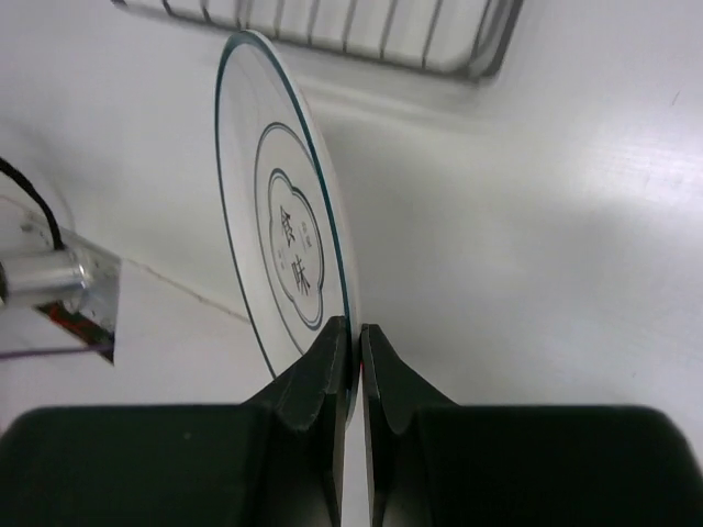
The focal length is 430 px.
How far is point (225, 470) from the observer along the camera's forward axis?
3.4cm

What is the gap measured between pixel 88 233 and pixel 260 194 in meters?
0.40

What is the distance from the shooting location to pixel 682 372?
236mm

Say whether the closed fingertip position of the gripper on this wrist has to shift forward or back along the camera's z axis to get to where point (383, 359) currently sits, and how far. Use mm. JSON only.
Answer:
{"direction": "back", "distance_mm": 44}

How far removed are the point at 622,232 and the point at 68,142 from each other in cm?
55.9

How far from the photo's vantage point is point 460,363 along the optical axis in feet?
0.98

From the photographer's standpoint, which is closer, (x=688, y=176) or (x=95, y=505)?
(x=95, y=505)

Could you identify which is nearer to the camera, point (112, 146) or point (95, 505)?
point (95, 505)

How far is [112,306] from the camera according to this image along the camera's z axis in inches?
19.01

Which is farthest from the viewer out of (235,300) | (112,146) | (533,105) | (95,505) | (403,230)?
(112,146)

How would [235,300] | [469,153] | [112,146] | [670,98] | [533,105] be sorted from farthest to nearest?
[112,146] > [235,300] > [469,153] > [533,105] > [670,98]

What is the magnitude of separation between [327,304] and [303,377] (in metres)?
0.09

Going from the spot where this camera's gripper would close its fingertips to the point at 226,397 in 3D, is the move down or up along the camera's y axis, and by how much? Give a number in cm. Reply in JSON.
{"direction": "down", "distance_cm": 10.3}

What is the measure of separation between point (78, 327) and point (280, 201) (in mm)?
470

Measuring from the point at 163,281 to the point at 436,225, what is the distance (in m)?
0.29

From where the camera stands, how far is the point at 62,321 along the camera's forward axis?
21.59 inches

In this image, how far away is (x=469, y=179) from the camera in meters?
0.28

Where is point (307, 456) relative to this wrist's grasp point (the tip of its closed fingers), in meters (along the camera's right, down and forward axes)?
(-0.004, 0.004, -0.090)

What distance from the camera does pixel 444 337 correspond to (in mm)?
301

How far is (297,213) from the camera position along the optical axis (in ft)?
0.60

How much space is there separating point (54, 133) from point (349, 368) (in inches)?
21.95

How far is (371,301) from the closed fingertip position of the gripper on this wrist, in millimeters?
178

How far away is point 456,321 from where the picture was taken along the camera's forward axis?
0.30m

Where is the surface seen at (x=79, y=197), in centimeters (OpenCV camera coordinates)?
(-32.6, -8.4, 49.8)

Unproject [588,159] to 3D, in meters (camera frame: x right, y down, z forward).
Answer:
(0.130, -0.062, 0.244)

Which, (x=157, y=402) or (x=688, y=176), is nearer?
(x=688, y=176)

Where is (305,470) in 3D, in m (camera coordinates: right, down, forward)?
(-0.007, 0.027, 0.058)
